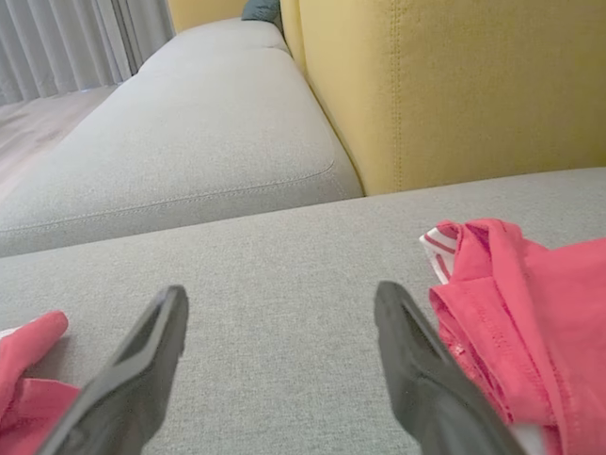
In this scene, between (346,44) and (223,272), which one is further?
(346,44)

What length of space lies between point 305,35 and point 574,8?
87.6 cm

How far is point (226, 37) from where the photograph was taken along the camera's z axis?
1.95 meters

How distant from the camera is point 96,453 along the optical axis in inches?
2.60

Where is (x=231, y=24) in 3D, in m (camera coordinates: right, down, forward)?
(-0.373, -1.038, 2.425)

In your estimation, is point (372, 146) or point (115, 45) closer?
point (372, 146)

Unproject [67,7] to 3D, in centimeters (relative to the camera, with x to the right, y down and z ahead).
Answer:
(-172.6, -161.3, 337.2)

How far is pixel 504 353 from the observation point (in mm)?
206

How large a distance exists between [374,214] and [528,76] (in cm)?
26.2

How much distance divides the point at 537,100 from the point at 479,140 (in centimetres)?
7.4

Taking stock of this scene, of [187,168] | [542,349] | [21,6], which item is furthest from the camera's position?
[21,6]

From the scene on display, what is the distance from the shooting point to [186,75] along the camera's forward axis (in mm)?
1256

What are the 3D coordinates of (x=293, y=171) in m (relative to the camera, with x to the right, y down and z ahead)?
(-0.015, -0.077, 0.654)

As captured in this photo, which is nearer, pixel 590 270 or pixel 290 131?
pixel 590 270

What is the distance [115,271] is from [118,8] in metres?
3.65

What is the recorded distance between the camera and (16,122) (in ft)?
9.70

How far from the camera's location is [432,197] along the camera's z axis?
45.2 cm

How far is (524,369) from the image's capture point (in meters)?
0.20

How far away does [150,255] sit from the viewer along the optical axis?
40.9 centimetres

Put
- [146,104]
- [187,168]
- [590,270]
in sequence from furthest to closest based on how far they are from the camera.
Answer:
[146,104] → [187,168] → [590,270]

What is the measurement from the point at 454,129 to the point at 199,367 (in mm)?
424

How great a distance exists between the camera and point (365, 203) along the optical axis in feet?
1.50

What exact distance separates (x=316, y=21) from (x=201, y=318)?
891 mm
